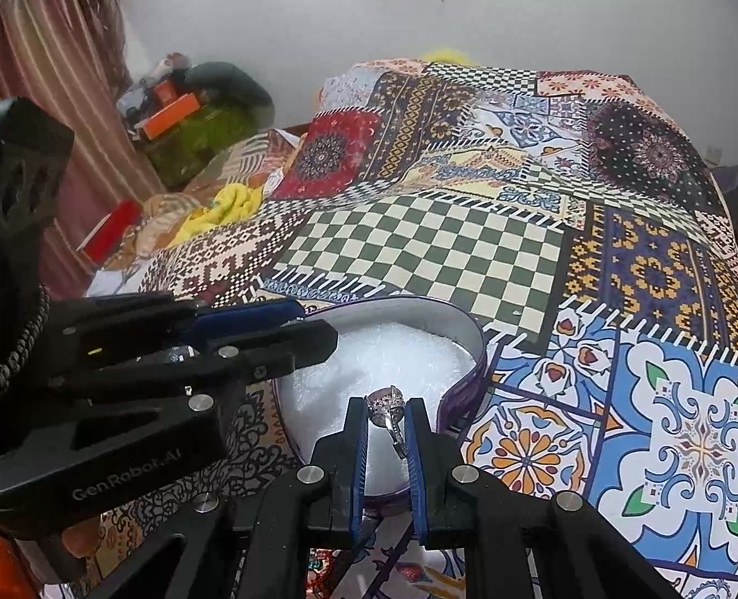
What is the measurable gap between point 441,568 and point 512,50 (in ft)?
4.827

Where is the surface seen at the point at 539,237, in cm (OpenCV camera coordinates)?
(11.9, -4.6, 21.5)

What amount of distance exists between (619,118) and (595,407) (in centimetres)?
57.4

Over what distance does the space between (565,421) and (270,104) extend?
1.857 meters

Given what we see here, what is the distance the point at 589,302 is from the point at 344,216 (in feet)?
0.633

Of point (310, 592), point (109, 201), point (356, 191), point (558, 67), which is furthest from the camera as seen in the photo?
point (109, 201)

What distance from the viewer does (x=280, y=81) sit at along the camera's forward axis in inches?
54.84

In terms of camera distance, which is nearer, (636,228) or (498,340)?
(498,340)

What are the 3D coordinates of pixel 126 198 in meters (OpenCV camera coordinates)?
(-1.319, -0.578, 1.444)

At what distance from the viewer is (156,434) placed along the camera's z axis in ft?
0.207

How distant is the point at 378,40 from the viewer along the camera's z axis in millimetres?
1113

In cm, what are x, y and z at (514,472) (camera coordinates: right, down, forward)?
(6.5, 7.6, 12.6)

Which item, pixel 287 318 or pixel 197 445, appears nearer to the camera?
pixel 197 445

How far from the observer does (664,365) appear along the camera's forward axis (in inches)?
5.31

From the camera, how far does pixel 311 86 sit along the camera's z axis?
4.535ft

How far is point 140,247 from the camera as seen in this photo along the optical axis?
0.784 meters

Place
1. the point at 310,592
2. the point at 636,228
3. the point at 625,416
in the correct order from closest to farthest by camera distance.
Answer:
the point at 310,592 → the point at 625,416 → the point at 636,228

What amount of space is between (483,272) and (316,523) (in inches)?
7.10

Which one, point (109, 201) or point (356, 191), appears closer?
point (356, 191)

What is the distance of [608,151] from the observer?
0.402m

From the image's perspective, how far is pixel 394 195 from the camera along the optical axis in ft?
0.898

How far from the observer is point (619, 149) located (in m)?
0.398

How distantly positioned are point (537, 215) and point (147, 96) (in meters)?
1.798
